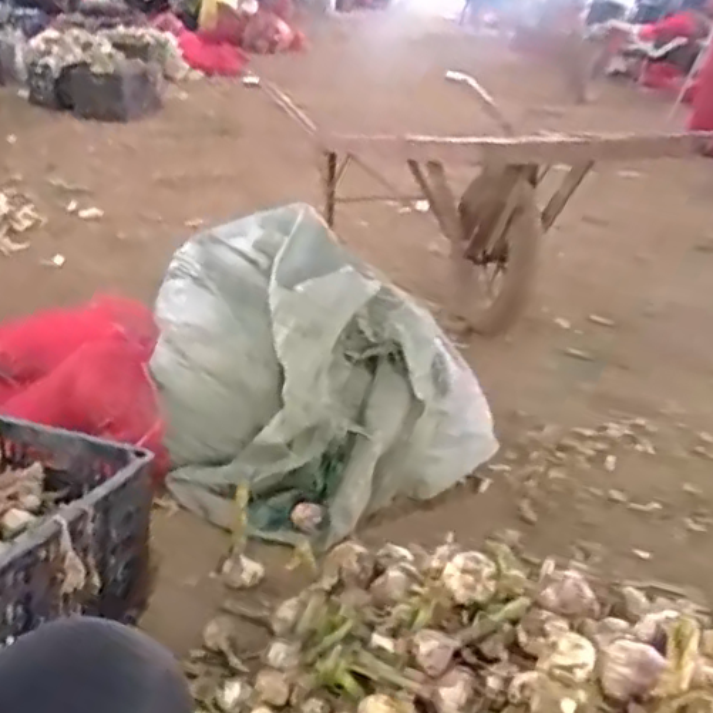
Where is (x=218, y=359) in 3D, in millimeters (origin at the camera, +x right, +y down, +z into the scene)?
(-231, 8, 1346)

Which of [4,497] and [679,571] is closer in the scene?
[4,497]

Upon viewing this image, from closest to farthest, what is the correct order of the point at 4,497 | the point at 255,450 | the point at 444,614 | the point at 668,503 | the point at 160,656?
the point at 160,656
the point at 444,614
the point at 4,497
the point at 255,450
the point at 668,503

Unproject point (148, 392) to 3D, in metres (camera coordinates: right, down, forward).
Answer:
(-0.374, 0.066, 1.437)

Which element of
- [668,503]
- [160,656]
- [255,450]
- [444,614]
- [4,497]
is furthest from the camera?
[668,503]

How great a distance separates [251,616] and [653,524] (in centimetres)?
74.8

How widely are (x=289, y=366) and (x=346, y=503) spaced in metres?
0.235

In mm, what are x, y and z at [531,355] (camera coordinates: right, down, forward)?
(418, 6, 2057)

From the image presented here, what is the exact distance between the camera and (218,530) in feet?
4.196

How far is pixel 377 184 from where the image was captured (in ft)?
8.144

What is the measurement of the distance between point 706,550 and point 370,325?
26.32 inches

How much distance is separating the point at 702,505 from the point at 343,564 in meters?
0.711

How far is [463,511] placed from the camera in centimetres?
141.4

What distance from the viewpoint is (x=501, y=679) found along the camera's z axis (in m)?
0.814

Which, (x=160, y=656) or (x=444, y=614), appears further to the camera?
(x=444, y=614)

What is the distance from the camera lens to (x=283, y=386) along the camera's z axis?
1.209 metres

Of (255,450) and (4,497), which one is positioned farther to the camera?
(255,450)

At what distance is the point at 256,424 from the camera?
1311 mm

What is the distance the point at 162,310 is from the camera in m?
1.479

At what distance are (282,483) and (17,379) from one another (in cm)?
55.7

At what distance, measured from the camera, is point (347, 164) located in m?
2.538

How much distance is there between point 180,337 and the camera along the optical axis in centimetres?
141.6

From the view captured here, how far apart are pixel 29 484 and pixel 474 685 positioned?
0.618 meters
